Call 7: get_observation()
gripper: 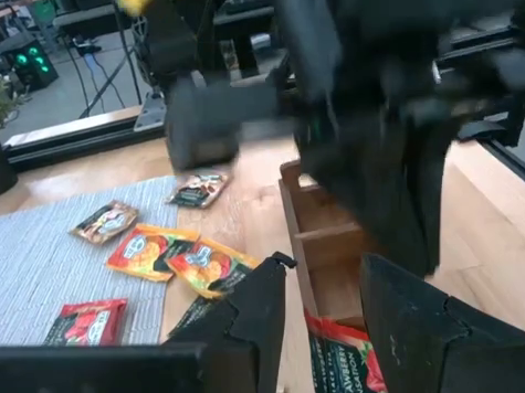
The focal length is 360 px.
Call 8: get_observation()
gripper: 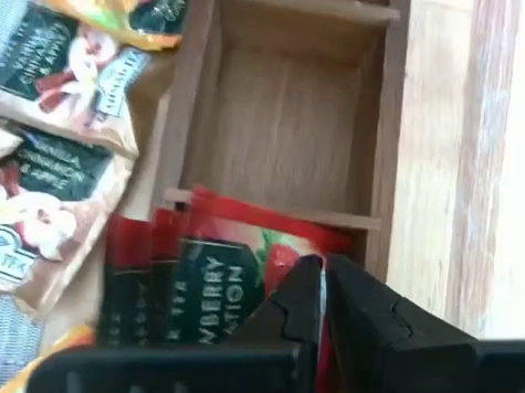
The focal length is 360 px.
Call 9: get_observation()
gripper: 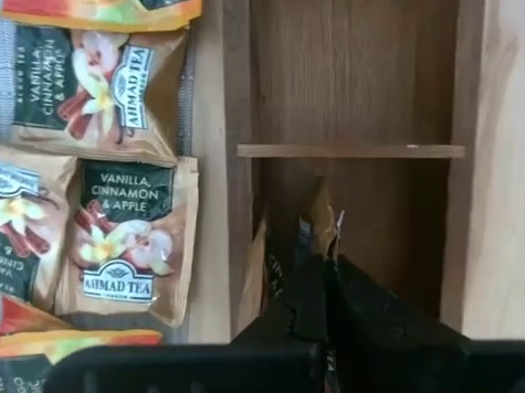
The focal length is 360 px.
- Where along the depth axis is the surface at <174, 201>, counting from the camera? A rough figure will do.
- 16 centimetres
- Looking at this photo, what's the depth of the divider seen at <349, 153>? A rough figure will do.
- 15 centimetres
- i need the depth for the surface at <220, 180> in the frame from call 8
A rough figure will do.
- 16 centimetres
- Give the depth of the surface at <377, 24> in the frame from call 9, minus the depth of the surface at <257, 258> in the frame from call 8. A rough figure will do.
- 3 centimetres
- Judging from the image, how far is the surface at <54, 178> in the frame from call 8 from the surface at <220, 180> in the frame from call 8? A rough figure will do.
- 7 centimetres
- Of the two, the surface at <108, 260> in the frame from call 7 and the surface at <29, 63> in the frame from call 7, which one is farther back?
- the surface at <29, 63> in the frame from call 7
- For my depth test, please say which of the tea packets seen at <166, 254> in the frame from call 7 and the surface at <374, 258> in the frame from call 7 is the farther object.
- the tea packets seen at <166, 254> in the frame from call 7
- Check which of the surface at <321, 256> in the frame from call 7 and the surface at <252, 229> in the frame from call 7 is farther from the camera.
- the surface at <252, 229> in the frame from call 7
